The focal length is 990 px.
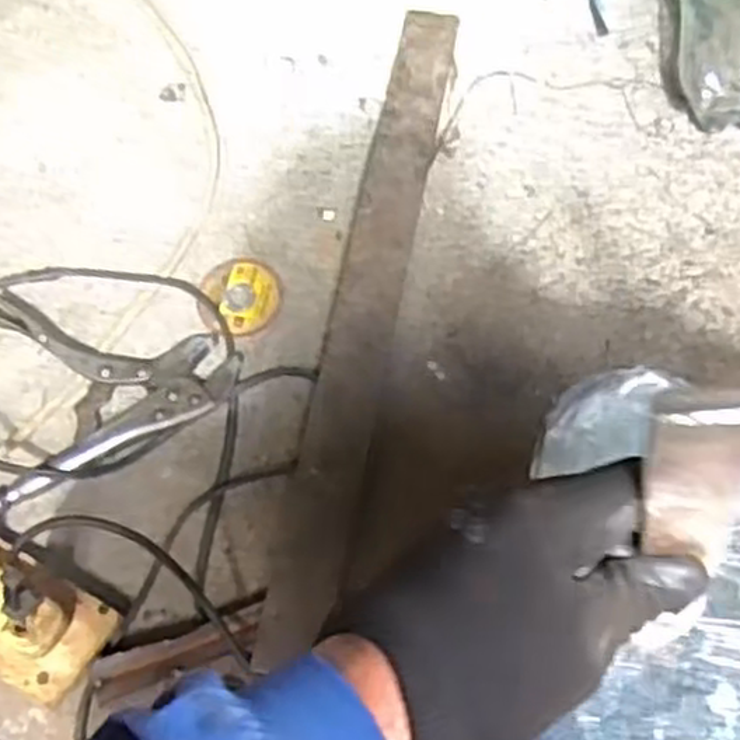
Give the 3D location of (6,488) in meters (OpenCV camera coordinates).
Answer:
(-0.281, 0.093, 0.775)

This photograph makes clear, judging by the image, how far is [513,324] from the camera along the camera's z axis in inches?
31.98

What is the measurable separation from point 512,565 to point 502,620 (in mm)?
19

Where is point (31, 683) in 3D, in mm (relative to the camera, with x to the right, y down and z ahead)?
(-238, 221, 690)

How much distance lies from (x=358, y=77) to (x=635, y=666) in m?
0.652

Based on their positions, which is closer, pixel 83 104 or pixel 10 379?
pixel 10 379

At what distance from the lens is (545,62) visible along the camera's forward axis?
2.991 feet

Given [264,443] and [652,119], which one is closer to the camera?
[264,443]

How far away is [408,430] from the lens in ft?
2.525

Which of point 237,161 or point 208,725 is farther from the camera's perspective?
point 237,161

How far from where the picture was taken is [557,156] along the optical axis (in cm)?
87.4

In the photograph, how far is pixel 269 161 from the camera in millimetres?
888

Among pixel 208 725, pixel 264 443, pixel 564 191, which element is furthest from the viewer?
pixel 564 191

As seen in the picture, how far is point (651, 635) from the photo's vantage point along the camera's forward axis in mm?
423

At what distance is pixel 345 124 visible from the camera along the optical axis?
90.2 cm

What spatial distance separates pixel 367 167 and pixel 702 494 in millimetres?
608

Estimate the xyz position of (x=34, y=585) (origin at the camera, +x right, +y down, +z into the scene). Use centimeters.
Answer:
(-23.2, 15.0, 68.6)

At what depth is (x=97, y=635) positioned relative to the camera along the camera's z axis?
71.7 cm

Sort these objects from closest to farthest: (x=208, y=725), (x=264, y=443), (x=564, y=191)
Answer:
(x=208, y=725), (x=264, y=443), (x=564, y=191)

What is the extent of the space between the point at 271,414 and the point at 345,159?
0.246 metres

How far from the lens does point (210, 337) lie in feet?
2.684

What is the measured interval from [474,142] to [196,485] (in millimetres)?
381

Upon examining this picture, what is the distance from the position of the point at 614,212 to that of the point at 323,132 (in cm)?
26.5
